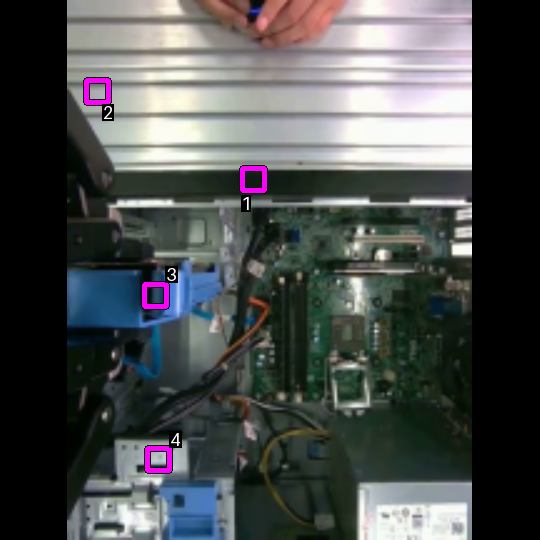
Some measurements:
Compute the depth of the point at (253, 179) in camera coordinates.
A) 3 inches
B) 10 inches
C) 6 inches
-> B
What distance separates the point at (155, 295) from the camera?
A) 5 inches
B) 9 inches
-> A
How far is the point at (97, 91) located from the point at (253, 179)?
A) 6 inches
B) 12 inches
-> B
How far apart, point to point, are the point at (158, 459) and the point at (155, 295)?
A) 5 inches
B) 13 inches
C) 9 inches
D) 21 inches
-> C
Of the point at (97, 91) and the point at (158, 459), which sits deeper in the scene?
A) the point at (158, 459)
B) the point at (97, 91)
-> B
